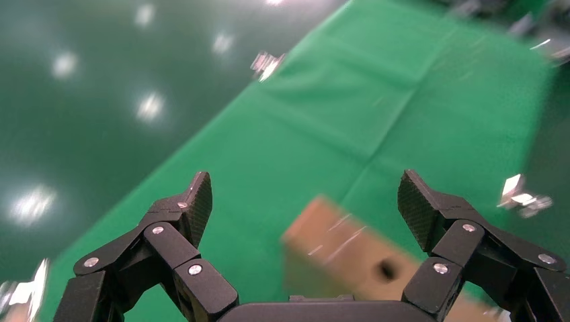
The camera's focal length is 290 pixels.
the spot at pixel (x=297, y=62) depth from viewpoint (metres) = 0.70
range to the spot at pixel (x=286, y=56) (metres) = 0.71
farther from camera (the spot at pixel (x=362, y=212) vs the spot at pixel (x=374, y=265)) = spot at pixel (x=362, y=212)
